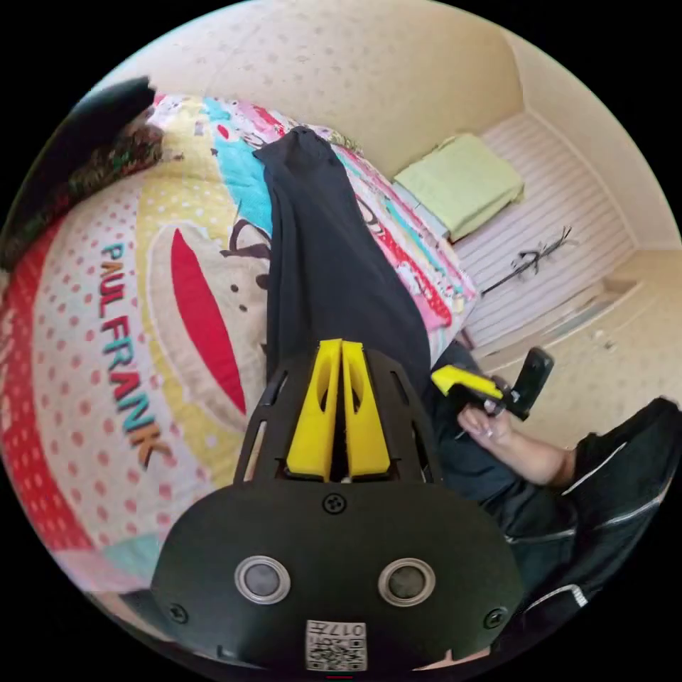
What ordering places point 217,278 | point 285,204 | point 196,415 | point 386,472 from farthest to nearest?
point 285,204 > point 217,278 > point 196,415 > point 386,472

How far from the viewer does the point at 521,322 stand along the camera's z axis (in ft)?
6.310

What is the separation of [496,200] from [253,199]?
2454mm

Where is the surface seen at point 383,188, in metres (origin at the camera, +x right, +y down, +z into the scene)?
(0.237, -0.926, 0.937)

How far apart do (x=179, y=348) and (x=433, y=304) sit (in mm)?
480

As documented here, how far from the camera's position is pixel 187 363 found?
0.382 ft

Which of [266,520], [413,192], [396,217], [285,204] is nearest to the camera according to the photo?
[266,520]

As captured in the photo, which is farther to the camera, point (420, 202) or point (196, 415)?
point (420, 202)

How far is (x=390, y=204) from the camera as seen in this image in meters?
0.812

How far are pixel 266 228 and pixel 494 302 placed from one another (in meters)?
2.766

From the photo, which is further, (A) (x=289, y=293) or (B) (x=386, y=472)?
(A) (x=289, y=293)

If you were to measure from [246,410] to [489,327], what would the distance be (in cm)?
290.6

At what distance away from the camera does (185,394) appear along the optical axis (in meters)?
0.109

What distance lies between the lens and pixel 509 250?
66.99 inches

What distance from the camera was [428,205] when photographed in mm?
1734

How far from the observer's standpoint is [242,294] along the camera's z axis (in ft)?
0.543

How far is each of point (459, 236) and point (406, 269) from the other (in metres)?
2.080

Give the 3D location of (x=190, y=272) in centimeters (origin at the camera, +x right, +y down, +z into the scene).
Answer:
(-13.5, -6.7, 14.0)

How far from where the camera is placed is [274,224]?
22.6 cm

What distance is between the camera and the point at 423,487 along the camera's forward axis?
4.9 centimetres

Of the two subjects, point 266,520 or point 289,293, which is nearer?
point 266,520

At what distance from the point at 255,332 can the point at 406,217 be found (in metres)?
1.025

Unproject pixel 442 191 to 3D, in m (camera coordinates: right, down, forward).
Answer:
(1.064, -1.667, 1.592)
